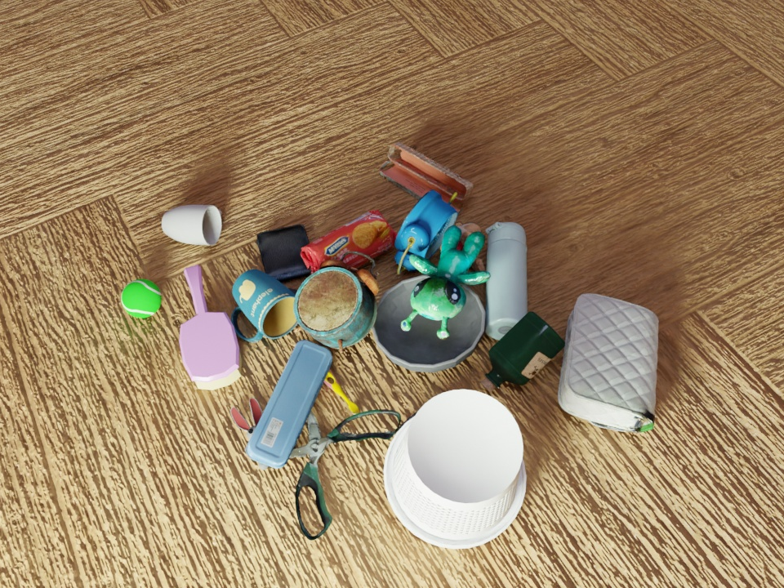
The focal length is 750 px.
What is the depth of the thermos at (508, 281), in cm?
121.6
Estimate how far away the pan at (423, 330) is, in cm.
121.3
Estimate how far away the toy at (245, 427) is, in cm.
111.2
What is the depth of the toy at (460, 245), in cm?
126.9
